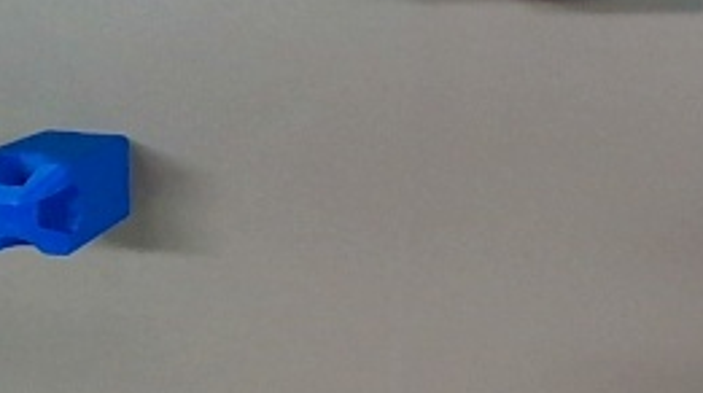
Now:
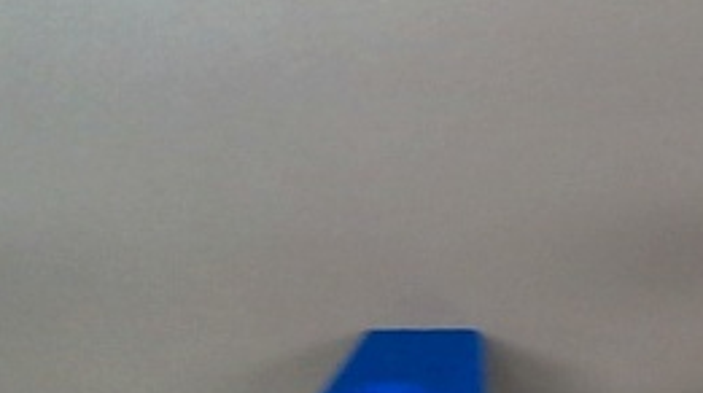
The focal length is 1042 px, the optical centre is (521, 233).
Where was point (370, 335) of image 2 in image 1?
[45, 132]
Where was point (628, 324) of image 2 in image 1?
[234, 139]
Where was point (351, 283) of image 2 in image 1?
[35, 94]
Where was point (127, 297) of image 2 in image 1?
out of view
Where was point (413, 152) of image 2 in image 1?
[82, 0]
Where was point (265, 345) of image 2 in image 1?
out of view
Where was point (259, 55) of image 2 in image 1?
out of view
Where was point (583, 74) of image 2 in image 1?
out of view
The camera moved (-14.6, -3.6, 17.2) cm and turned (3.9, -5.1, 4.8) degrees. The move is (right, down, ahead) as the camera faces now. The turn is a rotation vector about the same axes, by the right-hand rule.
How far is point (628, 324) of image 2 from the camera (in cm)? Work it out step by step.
In image 1: (234, 139)
Lens distortion: small
Corrected for the turn = (234, 139) rotated by (-3.9, 5.1, -4.8) degrees = (329, 231)
Shift in x = 329 - 628 = -299 px
Pixels from centre = 329 - 521 = -192 px
Depth = (focal length * move right - pixels from centre * move ahead) / shift = (1042 * (-14.6) - (-192) * 17.2) / (-299) = (-15213.2 - (-3302.4)) / (-299) = -11910.8 / (-299) = 39.8 cm
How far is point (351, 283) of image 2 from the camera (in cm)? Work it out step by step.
In image 1: (35, 94)
Lens distortion: small
Corrected for the turn = (35, 94) rotated by (-3.9, 5.1, -4.8) degrees = (139, 205)
Shift in x = 139 - 351 = -212 px
Pixels from centre = 139 - 521 = -382 px
Depth = (focal length * move right - pixels from centre * move ahead) / shift = (1042 * (-14.6) - (-382) * 17.2) / (-212) = (-15213.2 - (-6570.4)) / (-212) = -8642.8 / (-212) = 40.8 cm
